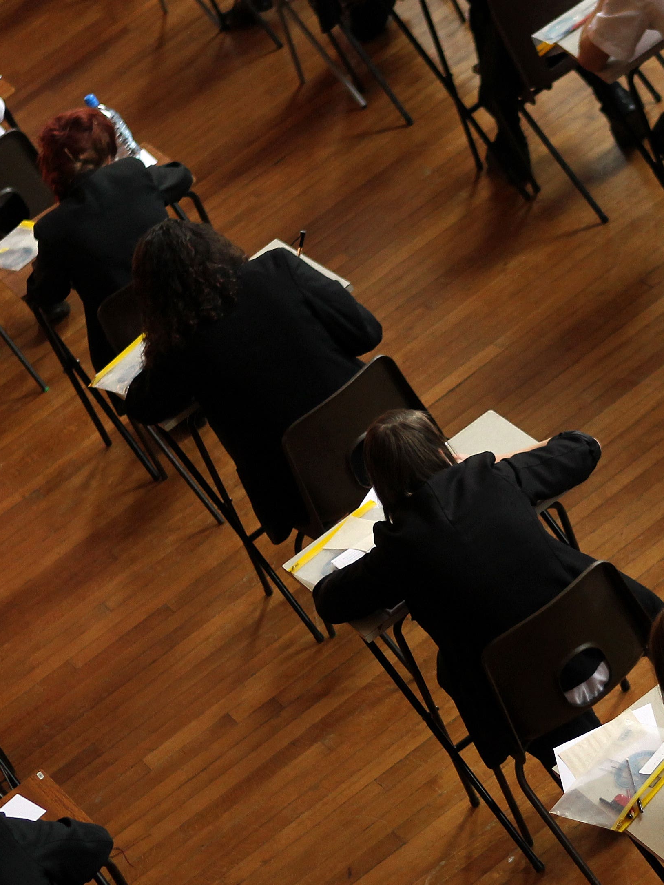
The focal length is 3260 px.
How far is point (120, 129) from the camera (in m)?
10.65
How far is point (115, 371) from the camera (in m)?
9.57
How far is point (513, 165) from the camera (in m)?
12.29
